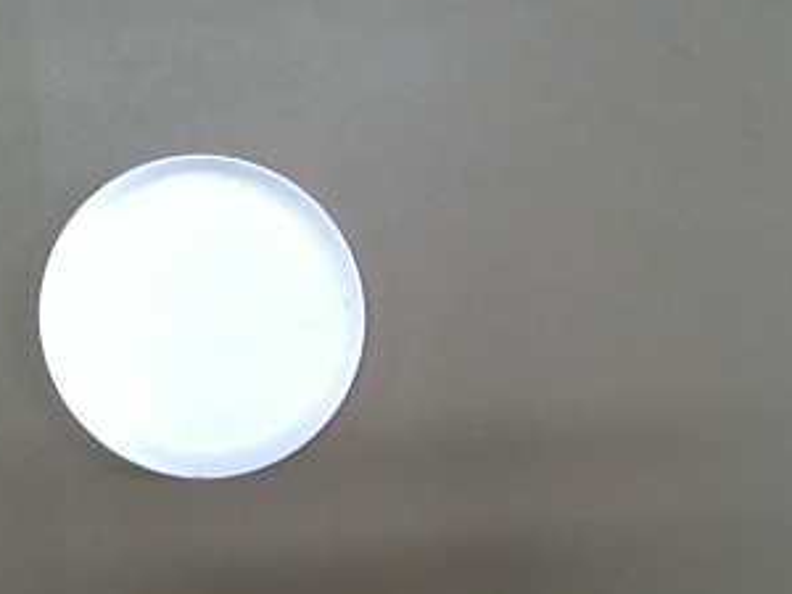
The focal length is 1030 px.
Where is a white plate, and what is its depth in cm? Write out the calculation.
Pixel: (201, 291)
Opposite edges: (40, 316), (363, 316)
Size in pixels = 363 - 40 = 323 px
Physical size: about 18.5 cm
Distance = focal length * physical size / size in pixels = 1030 * 18.5 / 323 = 59.0 cm
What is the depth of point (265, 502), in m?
0.619
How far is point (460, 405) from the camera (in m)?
0.611
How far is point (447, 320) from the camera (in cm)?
60.3
